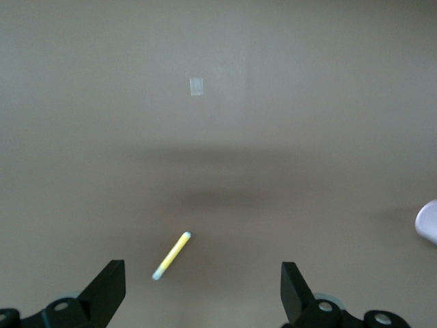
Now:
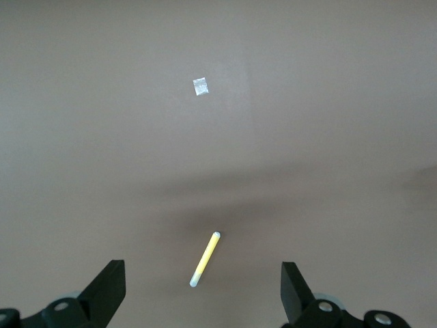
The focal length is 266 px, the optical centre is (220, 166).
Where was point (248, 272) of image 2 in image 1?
[211, 274]
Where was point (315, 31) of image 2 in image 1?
[322, 53]
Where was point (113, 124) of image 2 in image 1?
[101, 107]
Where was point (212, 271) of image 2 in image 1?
[177, 267]
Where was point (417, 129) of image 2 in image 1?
[400, 169]
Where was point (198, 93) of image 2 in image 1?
[193, 93]
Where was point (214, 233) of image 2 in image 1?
[185, 233]
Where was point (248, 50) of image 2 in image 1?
[251, 58]
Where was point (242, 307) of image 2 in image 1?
[199, 304]
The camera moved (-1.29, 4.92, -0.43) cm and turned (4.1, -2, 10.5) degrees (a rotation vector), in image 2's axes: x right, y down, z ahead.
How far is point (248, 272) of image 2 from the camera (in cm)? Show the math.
Match in image 1: (211, 274)
Lens distortion: small
Corrected for the turn = (211, 274) rotated by (-4.1, 2, -10.5) degrees = (242, 296)
Disparity in y = 296 - 272 = 24 px
Pixels from centre = 296 - 166 = 130 px
Depth = (focal length * move down - pixels from centre * move ahead) / disparity = (266 * 4.92 - 130 * (-0.43)) / 24 = (1308.72 - (-55.9)) / 24 = 1364.62 / 24 = 56.9 cm
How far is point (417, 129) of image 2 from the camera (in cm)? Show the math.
Match in image 1: (400, 169)
Lens distortion: small
Corrected for the turn = (400, 169) rotated by (-4.1, 2, -10.5) degrees = (413, 154)
Disparity in y = 154 - 129 = 25 px
Pixels from centre = 154 - 166 = -12 px
Depth = (focal length * move down - pixels from centre * move ahead) / disparity = (266 * 4.92 - (-12) * (-0.43)) / 25 = (1308.72 - 5.16) / 25 = 1303.56 / 25 = 52.1 cm
